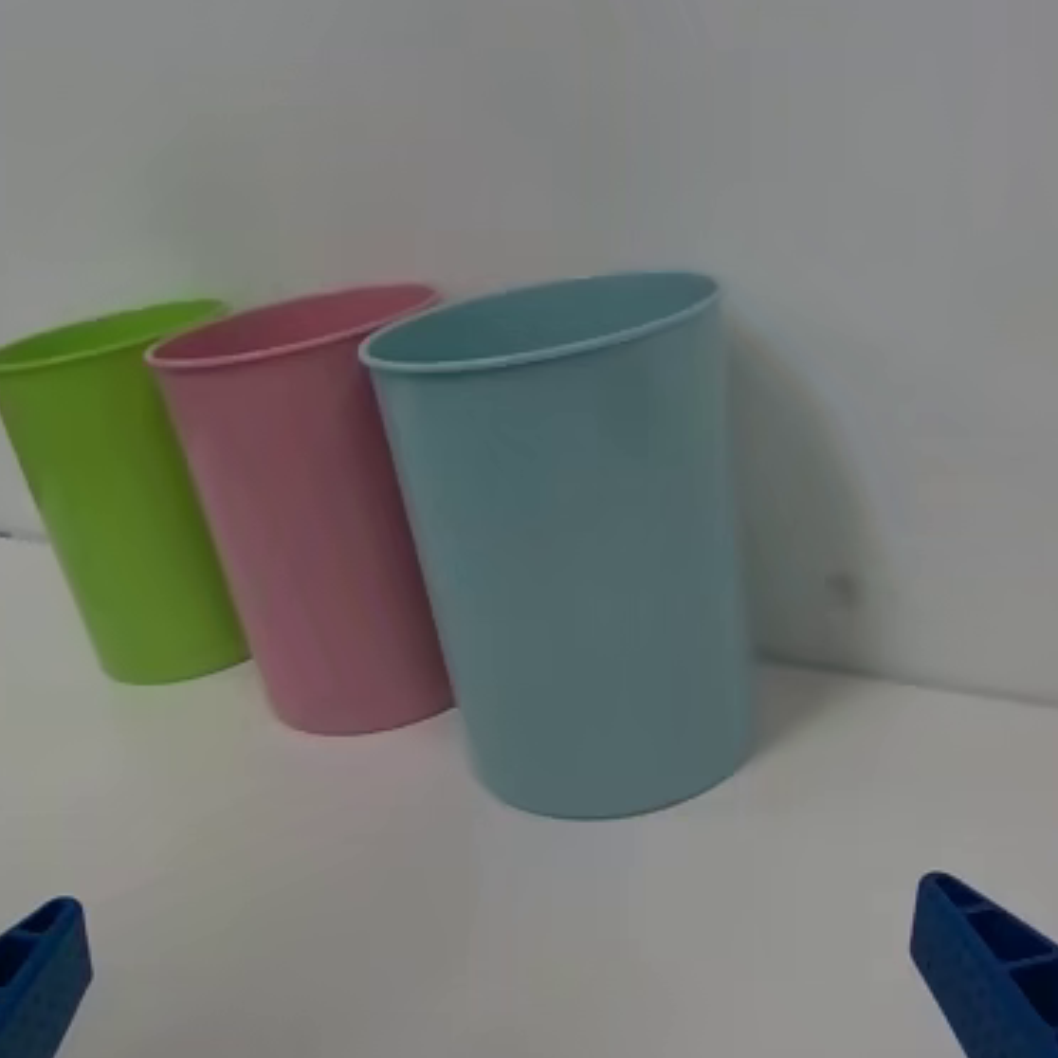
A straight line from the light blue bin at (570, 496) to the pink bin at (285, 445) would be 177 mm long.
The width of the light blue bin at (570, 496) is 140 mm.
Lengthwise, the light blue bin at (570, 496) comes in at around 263 mm.
